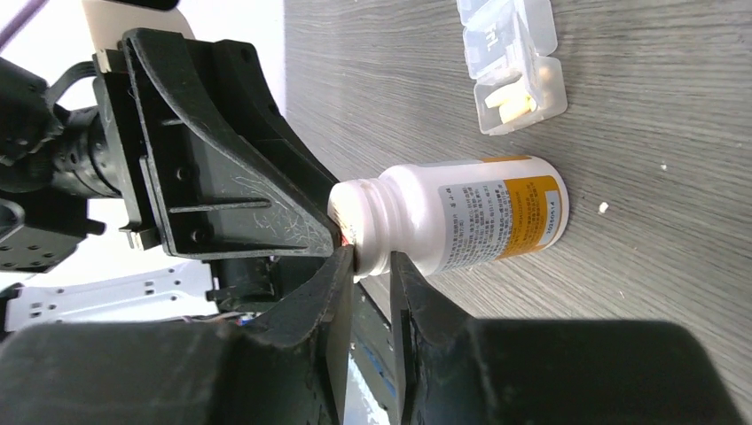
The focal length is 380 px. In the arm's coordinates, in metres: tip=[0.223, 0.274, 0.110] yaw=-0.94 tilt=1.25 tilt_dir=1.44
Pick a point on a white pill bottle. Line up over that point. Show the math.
White pill bottle: pixel (463, 212)
Spot straight below the gripper: (553, 234)
Gap right in the image ≈ 0.010 m (measured parallel to the ground, though from here the point appears left of the landing spot)
Gap up in the image ≈ 0.017 m
Image right, in the arm's axes = (cos(yaw), sin(yaw)) = (cos(-0.94), sin(-0.94)) = (0.590, -0.808)
Image up, in the arm's axes = (-sin(yaw), cos(yaw)) = (0.808, 0.590)
Move = gap right × image right + gap up × image up = 0.010 × (0.590, -0.808) + 0.017 × (0.808, 0.590) = (0.020, 0.002) m
New position = tip + move = (0.223, 0.274) + (0.020, 0.002) = (0.243, 0.276) m
Distance to move = √(0.020² + 0.002²) = 0.02010 m
Lined up to begin with (within 0.02 m)? 0.02010 ≥ 0.02, so no
